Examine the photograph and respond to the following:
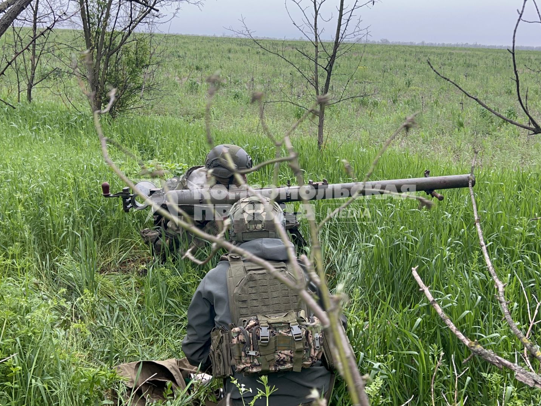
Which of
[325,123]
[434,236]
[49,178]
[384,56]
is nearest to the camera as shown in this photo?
[434,236]

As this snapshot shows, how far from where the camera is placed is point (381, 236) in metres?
4.11

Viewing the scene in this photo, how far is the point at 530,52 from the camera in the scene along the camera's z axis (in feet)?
122

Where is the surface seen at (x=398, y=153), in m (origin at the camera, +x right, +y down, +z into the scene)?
(1.83, -0.70, 6.77)

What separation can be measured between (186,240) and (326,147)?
3.27 m

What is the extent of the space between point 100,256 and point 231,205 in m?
1.36

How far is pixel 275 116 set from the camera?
12.4 m

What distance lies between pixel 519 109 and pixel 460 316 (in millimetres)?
13876

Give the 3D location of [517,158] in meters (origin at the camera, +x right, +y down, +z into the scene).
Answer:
(3.92, -0.71, 7.54)

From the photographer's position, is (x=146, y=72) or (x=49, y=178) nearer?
(x=49, y=178)

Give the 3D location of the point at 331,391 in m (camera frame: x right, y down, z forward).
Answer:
(0.33, 1.03, 2.61)

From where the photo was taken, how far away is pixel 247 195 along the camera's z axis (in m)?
3.18

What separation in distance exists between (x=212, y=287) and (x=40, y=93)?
12.0 metres

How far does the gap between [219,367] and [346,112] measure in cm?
1123

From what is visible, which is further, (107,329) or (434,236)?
(434,236)

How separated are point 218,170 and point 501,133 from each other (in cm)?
875

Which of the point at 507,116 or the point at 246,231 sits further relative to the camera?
the point at 507,116

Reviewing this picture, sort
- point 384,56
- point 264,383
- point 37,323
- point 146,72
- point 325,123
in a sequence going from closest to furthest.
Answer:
point 264,383 < point 37,323 < point 146,72 < point 325,123 < point 384,56

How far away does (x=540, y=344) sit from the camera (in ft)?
9.70

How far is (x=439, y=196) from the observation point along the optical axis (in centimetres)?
288

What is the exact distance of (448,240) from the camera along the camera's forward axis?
3803 mm

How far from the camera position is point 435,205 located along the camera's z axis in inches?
175

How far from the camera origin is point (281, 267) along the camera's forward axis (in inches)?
99.9
